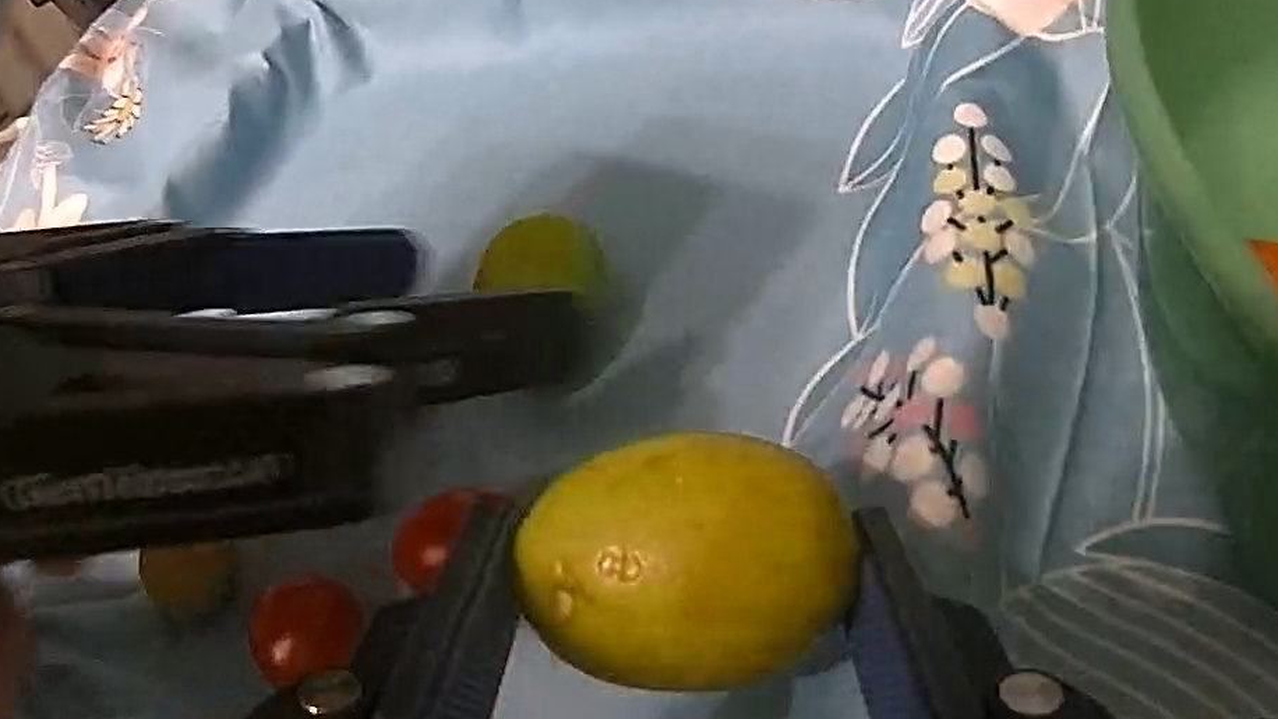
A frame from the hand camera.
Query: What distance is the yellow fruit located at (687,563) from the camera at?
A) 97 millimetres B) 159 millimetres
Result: A) 97 millimetres
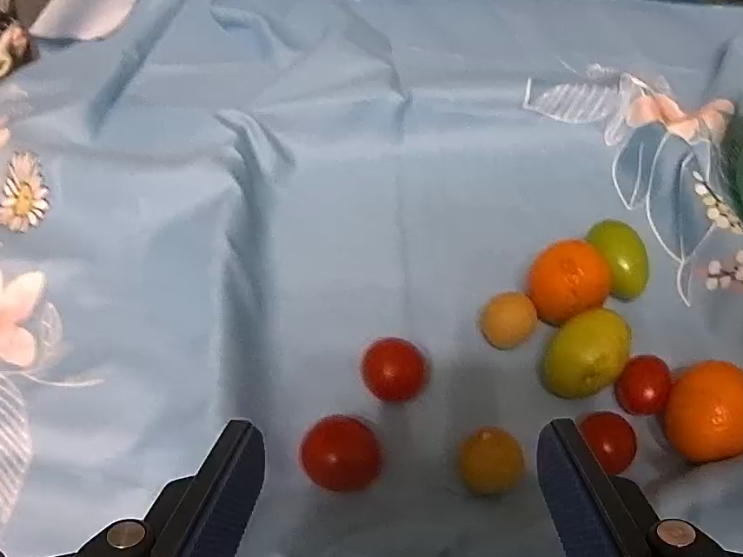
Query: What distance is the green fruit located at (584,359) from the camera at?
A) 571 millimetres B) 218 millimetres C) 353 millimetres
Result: B) 218 millimetres
